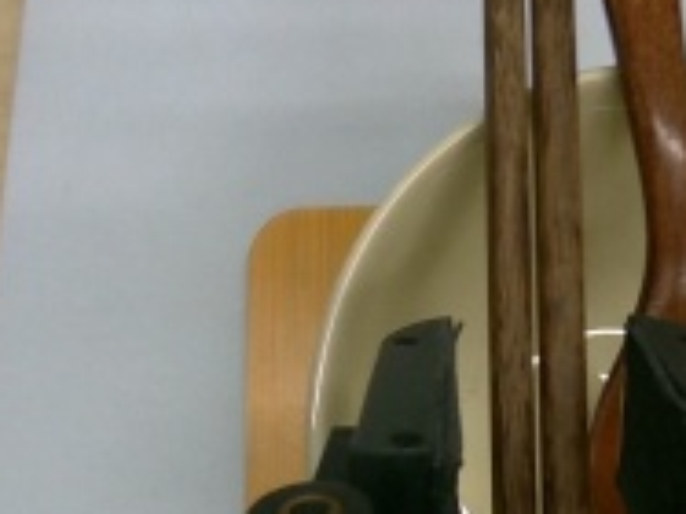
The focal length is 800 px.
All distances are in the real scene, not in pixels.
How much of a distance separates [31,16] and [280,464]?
0.135 meters

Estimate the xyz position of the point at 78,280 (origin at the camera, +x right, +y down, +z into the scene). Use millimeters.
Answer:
(-60, 6, 198)

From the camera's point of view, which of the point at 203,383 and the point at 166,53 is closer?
the point at 203,383

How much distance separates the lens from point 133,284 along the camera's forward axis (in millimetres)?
196

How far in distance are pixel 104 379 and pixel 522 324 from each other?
0.124 metres

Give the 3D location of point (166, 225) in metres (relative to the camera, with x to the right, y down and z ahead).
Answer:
(-0.041, -0.007, 0.202)

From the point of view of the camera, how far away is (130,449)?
0.596ft

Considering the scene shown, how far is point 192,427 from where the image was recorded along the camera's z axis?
0.182 m

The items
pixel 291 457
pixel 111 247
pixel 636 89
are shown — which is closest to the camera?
pixel 636 89

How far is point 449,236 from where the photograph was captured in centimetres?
13.8

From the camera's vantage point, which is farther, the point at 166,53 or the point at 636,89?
the point at 166,53

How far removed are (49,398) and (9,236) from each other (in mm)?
41

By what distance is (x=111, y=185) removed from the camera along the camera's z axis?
20.7 cm

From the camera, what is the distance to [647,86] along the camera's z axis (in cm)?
12.5

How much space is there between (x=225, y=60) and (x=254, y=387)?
3.46 inches

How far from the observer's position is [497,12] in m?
0.100

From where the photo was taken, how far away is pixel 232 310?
0.192 metres

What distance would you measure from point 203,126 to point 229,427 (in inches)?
3.03

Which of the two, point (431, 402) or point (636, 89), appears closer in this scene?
point (431, 402)

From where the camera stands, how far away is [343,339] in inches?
4.61

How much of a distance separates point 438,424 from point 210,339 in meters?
0.120

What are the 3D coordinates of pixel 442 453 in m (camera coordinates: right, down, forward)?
(0.009, 0.019, 0.074)

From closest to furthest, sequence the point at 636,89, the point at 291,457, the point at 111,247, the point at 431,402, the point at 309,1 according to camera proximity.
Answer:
the point at 431,402 → the point at 636,89 → the point at 291,457 → the point at 111,247 → the point at 309,1
